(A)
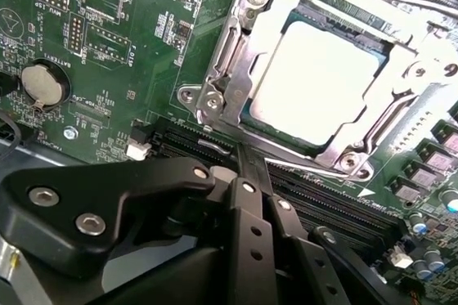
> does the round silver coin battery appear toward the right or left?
Left.
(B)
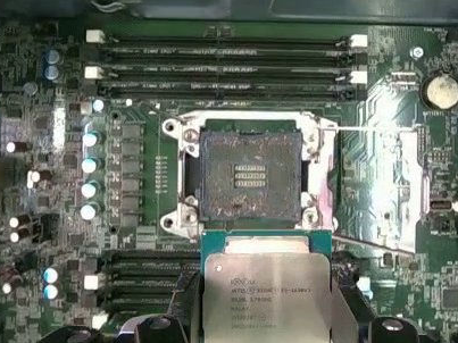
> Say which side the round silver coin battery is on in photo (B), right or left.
Right.
